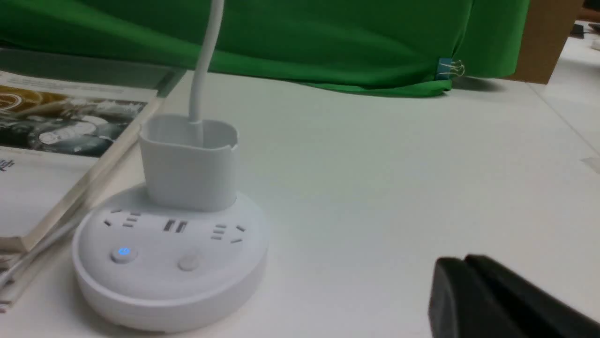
**Question:** camera to the surface at [543, 96] distance pls
[A] 46 inches [B] 26 inches [C] 15 inches
**Answer:** B

**Question:** Tell me how far into the scene the surface at [183, 22] sits, measured from the camera.
[A] 24 inches [B] 13 inches
**Answer:** A

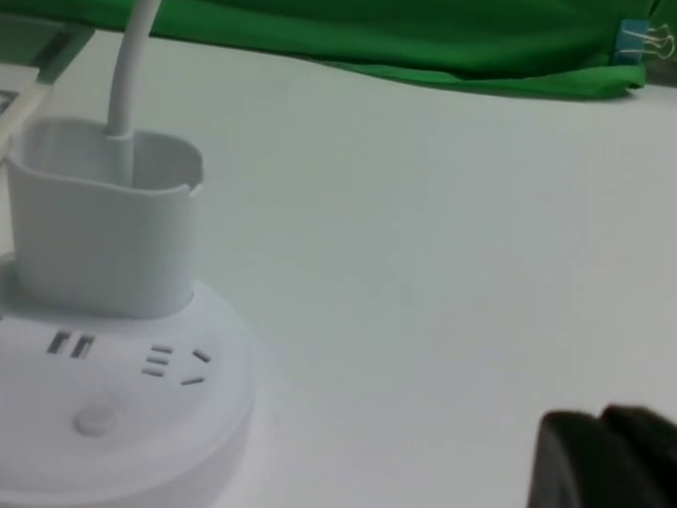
**Question:** camera to the surface at [377, 104] distance pls
[A] 13 inches [B] 23 inches
**Answer:** B

**Question:** Tell me how far into the scene the surface at [660, 386] sits, measured from the camera.
[A] 15 inches [B] 22 inches [C] 32 inches
**Answer:** A

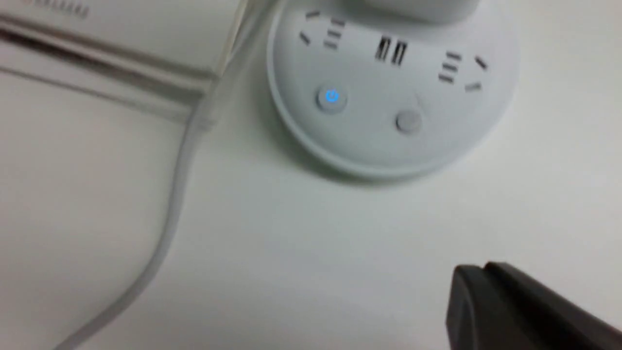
**Question:** camera to the surface at [97, 244] distance pls
[A] 10 inches [B] 18 inches
**Answer:** A

**Question:** Tell me how far into the scene the surface at [41, 51] sits, measured from the camera.
[A] 6 inches [B] 11 inches [C] 20 inches
**Answer:** B

